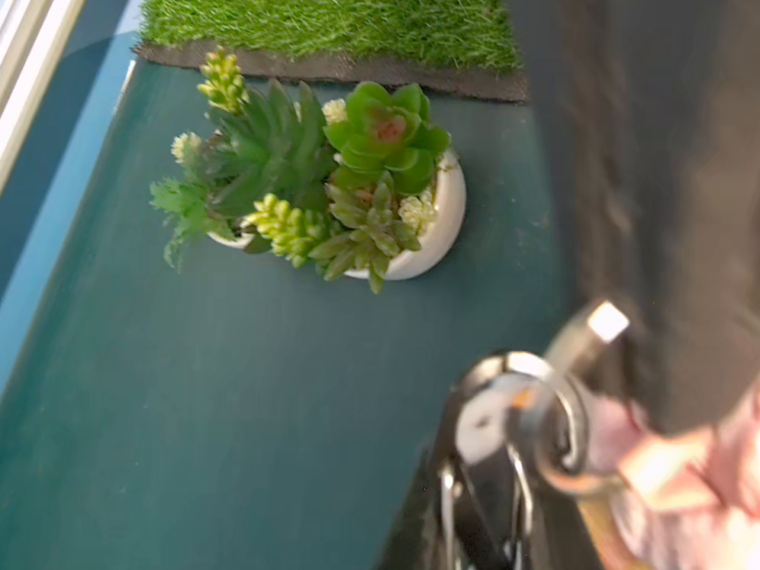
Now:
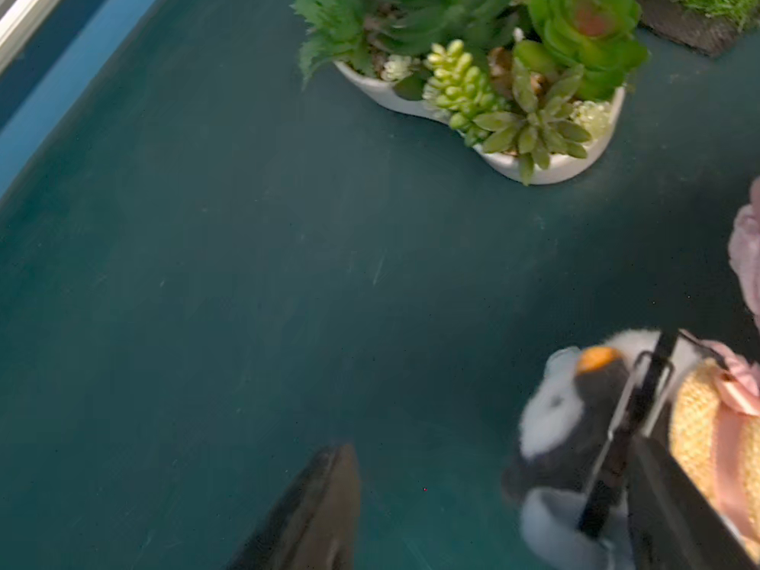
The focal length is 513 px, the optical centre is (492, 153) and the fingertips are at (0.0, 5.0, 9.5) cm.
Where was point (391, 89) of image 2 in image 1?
[249, 245]
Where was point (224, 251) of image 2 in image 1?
[169, 440]
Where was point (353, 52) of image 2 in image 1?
[213, 224]
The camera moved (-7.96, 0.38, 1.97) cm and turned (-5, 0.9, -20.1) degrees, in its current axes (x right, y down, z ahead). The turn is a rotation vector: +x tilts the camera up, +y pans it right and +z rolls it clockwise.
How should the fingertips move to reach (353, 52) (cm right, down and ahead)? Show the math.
Match in image 1: (213, 224)
Lens distortion: small
With the camera's turn undone = (213, 224) rotated by (5, -0.9, 20.1) degrees = (203, 78)
Disparity in x = 203 - 353 = -150 px
Pixels from centre = 203 - 492 = -289 px
Depth = (focal length * move right - pixels from centre * move ahead) / disparity = (513 * (-7.96) - (-289) * 1.97) / (-150) = (-4083.48 - (-569.33)) / (-150) = -3514.15 / (-150) = 23.4 cm
Right of the camera: about -6.3 cm
Down from the camera: about -4.3 cm
Offset = (right, down, depth) - fingertips = (-6.3, -4.3, 23.4) - (0.0, 5.0, 9.5) = (-6.3, -9.3, 13.9) cm
Would the fingertips close on that exact spot? no
